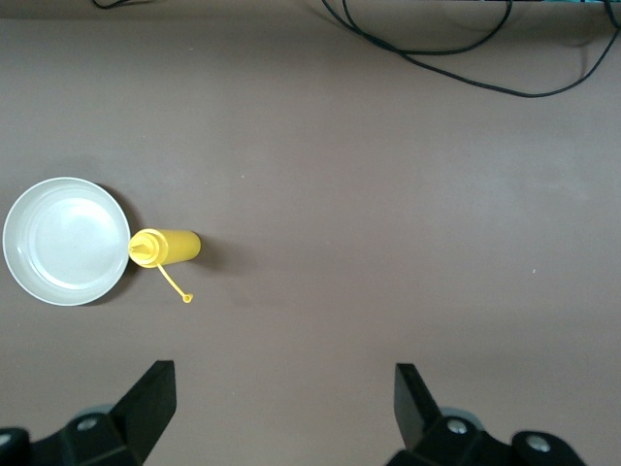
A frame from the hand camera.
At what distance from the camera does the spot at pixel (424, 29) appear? Around 58.4cm.
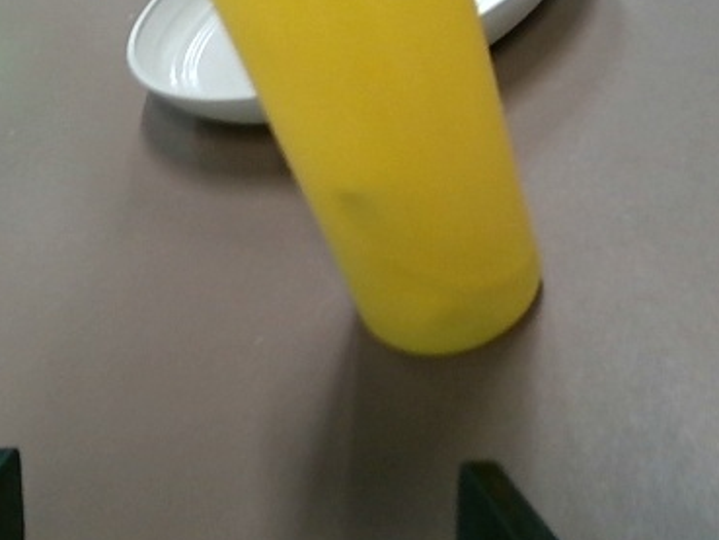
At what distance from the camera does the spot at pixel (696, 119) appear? Around 21.1cm.
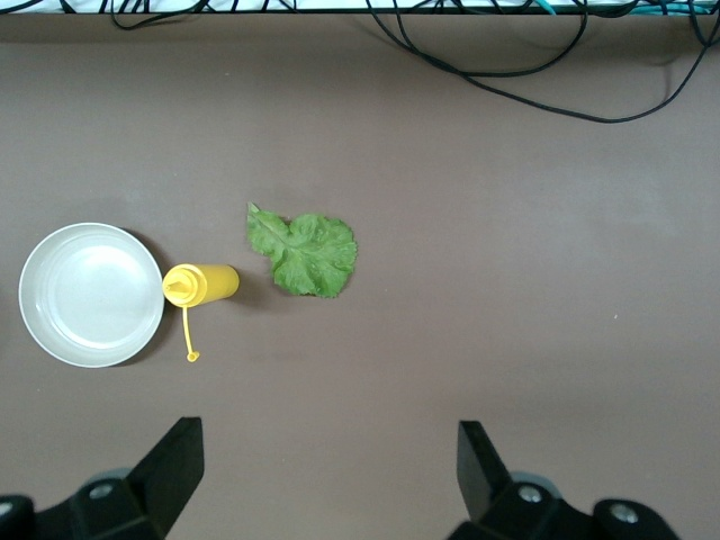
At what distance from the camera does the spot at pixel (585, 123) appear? Around 60.5cm.
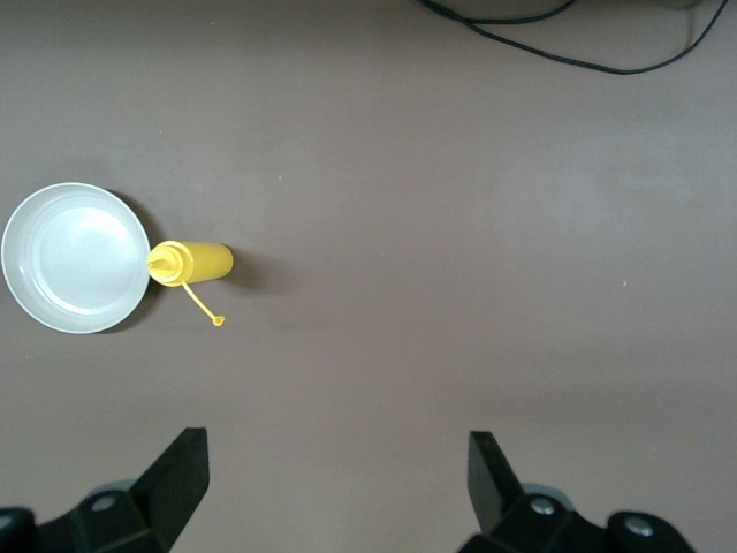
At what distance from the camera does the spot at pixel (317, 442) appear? Around 61.8cm.
